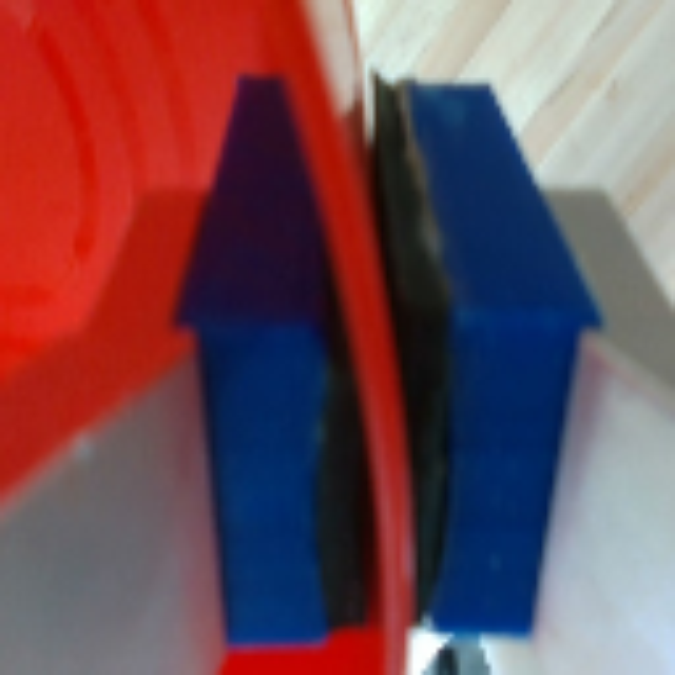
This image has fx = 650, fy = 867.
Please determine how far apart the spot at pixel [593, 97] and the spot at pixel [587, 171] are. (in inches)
2.0 inches
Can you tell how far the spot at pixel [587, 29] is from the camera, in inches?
23.0 inches
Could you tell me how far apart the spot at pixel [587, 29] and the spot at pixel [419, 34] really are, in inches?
6.0 inches
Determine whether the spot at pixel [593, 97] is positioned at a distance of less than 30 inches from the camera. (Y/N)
Y
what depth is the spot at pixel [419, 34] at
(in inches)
22.5 inches
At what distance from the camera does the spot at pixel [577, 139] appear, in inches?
24.1 inches
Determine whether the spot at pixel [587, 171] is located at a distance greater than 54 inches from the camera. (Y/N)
N
